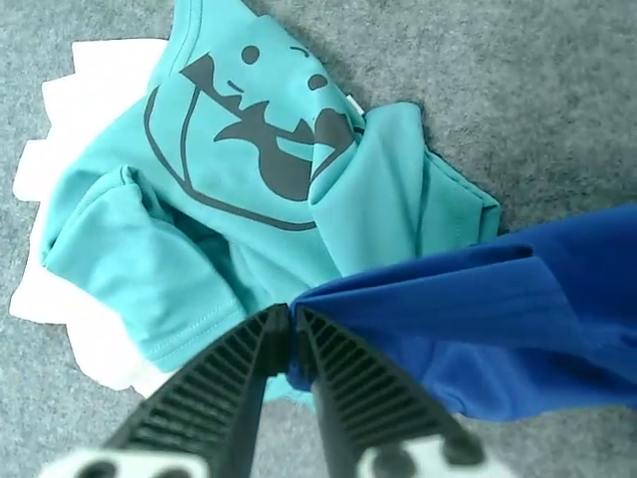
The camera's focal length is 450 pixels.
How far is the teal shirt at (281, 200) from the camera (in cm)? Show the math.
Real span ≈ 16.8 cm
Edges: (171, 370), (347, 101)
Span in the image = √((347 − 171)² + (370 − 101)²) = 321 px
Depth = focal length × real span ÷ span in the image = 450 × 16.8 ÷ 321 = 23.6 cm
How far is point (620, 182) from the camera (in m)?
0.22
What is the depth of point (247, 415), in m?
0.10
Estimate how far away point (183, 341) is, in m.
0.23
